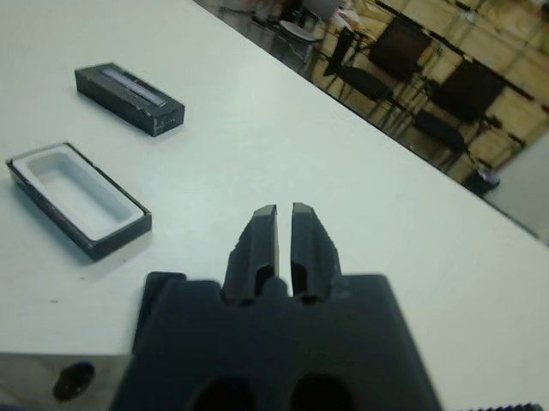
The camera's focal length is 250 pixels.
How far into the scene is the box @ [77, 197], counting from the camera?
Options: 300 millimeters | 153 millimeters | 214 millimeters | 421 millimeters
214 millimeters
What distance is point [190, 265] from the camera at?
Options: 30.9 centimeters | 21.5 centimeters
21.5 centimeters
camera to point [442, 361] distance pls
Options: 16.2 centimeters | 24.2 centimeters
24.2 centimeters
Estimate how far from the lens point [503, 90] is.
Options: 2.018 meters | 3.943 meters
2.018 meters
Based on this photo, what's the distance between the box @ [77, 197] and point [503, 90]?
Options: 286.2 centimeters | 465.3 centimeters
286.2 centimeters
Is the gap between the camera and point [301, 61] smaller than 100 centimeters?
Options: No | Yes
No
